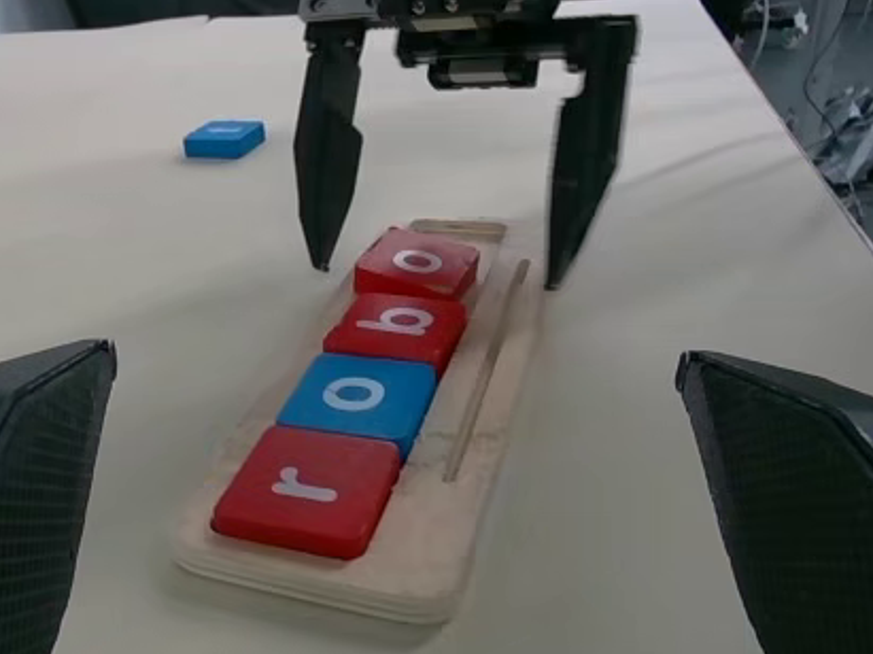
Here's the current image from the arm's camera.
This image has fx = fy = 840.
In the camera's frame, what displacement brings the block at x=309, y=489 to where the wooden tray at x=408, y=578 is? Give left/right, up/down and forward/back. Measure in millimetres. No need to be exact.
right 19 mm; down 13 mm; back 15 mm
Do you think the block at x=309, y=489 is too wide for the gripper fingers if they open to 20 mm?
yes
